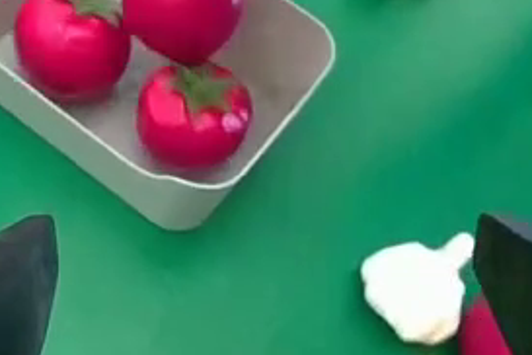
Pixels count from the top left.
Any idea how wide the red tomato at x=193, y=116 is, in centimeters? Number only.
6.4
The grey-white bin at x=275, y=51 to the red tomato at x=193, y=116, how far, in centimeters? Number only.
8.8
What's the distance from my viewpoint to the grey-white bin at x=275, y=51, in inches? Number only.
15.9
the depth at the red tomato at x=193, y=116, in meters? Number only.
0.348
